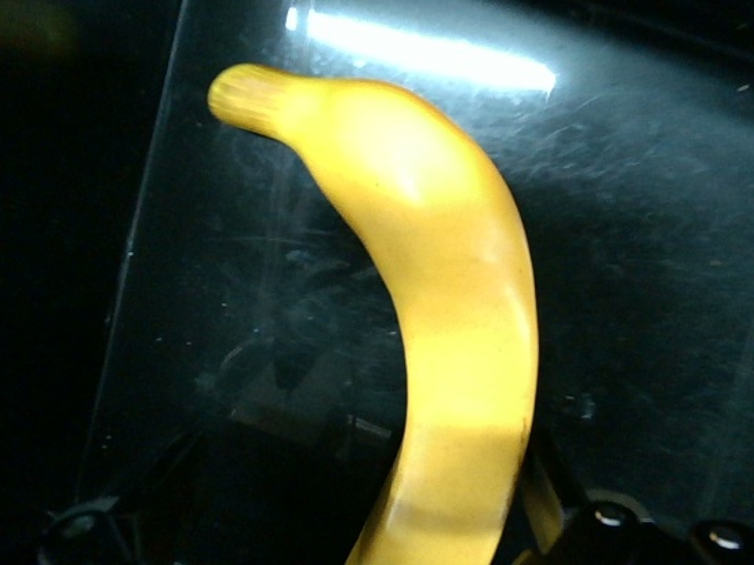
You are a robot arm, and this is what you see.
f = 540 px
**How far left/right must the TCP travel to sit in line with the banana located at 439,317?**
right by 1.9 cm

